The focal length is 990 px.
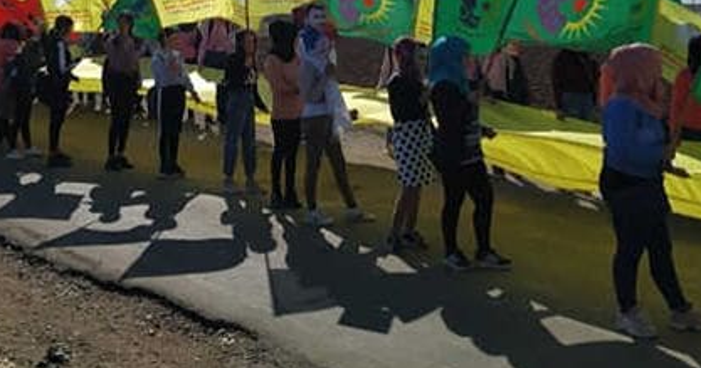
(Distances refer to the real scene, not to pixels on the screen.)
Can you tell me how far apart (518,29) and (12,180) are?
5363mm

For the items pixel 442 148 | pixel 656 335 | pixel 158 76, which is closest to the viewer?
pixel 656 335

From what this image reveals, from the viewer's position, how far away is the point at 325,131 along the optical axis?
27.9 ft

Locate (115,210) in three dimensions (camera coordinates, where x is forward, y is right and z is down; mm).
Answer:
(8855, -2145, 251)

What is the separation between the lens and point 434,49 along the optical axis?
277 inches

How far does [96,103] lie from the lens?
1798cm

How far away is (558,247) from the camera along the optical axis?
8.10m

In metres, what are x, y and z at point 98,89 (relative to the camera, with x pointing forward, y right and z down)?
(15.65, -4.09, -1.52)

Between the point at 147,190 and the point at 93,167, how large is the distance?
1685 millimetres

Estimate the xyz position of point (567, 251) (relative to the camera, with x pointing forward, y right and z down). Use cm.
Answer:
(800, 168, 52)

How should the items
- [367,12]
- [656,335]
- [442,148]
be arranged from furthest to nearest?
[367,12] > [442,148] > [656,335]

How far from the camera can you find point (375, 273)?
7062mm

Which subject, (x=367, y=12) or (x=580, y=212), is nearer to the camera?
(x=580, y=212)

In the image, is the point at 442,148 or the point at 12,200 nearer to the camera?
the point at 442,148

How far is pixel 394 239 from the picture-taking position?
766 cm

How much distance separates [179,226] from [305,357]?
3.20 metres

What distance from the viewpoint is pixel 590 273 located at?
7.35 metres

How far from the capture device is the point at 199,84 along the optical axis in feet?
45.6

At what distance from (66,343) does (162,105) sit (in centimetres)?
530

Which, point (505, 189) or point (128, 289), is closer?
point (128, 289)

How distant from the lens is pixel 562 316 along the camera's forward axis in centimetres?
624

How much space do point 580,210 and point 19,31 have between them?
736cm

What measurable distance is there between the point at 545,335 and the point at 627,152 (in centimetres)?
115
